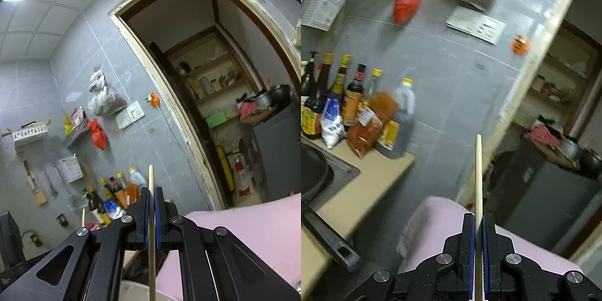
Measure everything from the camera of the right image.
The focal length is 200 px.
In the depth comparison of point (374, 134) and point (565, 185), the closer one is point (374, 134).
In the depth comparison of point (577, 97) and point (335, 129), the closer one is point (335, 129).
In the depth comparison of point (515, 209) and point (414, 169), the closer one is point (414, 169).
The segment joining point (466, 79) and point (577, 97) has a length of one hundred sixty-four centimetres.
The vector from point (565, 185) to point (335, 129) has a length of one hundred nineteen centimetres.
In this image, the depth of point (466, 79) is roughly sixty-two centimetres.
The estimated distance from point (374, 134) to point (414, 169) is twenty-three centimetres.
